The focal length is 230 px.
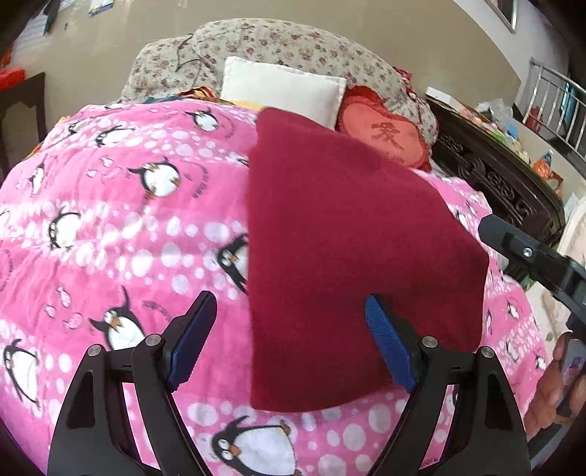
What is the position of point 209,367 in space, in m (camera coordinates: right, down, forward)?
(-0.050, 0.080, 0.119)

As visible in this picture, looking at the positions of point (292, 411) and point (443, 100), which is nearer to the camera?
point (292, 411)

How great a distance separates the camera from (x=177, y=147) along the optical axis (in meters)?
0.202

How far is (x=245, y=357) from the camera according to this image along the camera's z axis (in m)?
0.130

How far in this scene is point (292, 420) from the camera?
0.357 ft

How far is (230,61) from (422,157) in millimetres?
748

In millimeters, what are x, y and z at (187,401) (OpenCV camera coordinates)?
(-62, 97, 100)

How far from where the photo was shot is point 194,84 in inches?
22.33

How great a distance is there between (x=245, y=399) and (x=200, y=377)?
0.031 m

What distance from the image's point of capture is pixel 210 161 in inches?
7.90

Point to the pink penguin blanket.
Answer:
[121, 227]

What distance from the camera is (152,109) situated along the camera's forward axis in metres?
0.225

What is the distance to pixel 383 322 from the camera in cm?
9.1

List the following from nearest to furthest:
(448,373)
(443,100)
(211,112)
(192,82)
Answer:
1. (448,373)
2. (211,112)
3. (192,82)
4. (443,100)

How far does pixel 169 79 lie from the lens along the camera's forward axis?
1.779ft

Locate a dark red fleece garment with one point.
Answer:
[341,249]

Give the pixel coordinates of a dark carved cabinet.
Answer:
(505, 183)

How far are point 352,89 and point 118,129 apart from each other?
779 millimetres

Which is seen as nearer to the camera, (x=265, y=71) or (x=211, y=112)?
(x=211, y=112)
